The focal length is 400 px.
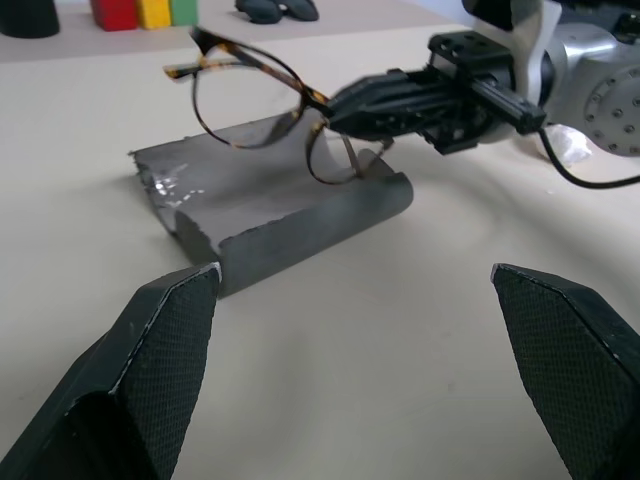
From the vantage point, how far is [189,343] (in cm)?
8.1

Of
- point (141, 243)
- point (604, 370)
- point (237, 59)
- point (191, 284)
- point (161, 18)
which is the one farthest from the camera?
point (161, 18)

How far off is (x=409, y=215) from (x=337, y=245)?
6.8 cm

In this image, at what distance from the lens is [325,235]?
24.6 cm

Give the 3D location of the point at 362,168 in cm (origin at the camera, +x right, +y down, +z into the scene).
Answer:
(3.0, -5.2, 28.6)

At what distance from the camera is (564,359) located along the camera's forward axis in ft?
0.239

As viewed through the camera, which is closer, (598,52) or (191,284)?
(191,284)

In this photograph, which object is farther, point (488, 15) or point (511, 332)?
point (488, 15)

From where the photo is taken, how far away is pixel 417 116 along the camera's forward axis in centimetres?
21.0

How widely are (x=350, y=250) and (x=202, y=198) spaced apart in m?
0.101

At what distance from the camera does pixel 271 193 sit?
0.894 feet

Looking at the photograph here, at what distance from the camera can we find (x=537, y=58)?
8.34 inches

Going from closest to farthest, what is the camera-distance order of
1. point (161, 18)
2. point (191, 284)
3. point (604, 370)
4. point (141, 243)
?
point (604, 370) → point (191, 284) → point (141, 243) → point (161, 18)

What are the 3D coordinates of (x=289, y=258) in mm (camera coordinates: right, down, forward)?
(-19, 10, 233)

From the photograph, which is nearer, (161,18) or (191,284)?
(191,284)

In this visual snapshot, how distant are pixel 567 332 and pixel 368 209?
0.196 m

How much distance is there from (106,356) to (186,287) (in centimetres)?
2.3

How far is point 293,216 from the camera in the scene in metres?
0.219

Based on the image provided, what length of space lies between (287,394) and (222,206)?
0.408 ft

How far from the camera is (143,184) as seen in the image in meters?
0.260

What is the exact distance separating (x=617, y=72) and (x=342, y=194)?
176 millimetres

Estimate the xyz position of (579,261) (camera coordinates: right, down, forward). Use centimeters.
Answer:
(18.6, 1.5, 28.3)

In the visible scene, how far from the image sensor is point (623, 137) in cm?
24.2
